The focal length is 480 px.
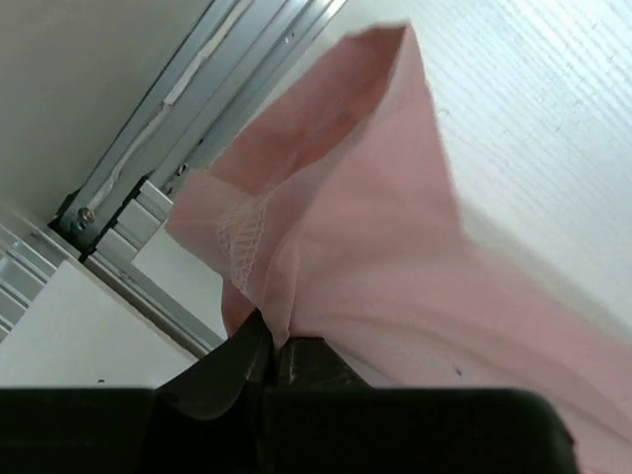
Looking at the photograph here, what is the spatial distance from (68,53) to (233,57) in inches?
4.16

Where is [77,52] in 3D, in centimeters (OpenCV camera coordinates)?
(-10.8, -8.3, 21.2)

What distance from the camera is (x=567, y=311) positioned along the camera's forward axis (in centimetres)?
29.1

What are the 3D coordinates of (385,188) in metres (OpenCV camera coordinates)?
(0.032, -0.022, 0.225)

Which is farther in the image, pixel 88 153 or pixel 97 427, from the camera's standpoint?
pixel 88 153

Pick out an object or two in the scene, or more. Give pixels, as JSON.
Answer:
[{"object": "hem", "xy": [286, 241]}]

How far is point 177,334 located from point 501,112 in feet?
0.824

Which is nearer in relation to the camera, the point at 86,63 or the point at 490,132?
the point at 86,63

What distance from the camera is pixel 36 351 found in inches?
13.70

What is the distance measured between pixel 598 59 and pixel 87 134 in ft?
0.949

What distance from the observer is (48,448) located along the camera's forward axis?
30mm

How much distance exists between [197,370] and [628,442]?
305 mm

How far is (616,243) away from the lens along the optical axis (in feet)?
0.899

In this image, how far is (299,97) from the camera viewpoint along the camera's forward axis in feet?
0.704

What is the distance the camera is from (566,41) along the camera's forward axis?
0.242m

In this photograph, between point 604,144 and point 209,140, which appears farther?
point 209,140

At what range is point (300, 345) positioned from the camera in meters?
0.102

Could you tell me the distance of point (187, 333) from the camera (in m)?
0.333
